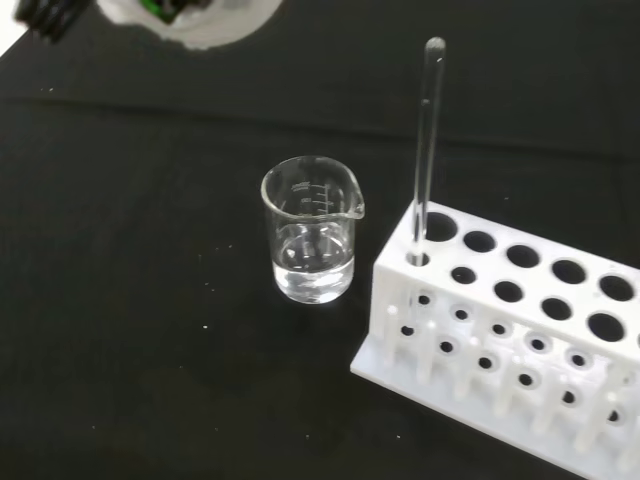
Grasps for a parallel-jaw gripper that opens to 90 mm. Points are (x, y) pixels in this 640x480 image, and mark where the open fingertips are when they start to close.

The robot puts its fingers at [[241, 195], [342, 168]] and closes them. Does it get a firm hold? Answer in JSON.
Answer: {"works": false, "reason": "slips"}

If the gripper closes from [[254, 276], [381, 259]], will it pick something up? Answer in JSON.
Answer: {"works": false, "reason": "slips"}

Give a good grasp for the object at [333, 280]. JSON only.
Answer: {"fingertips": [[250, 219], [373, 212]]}

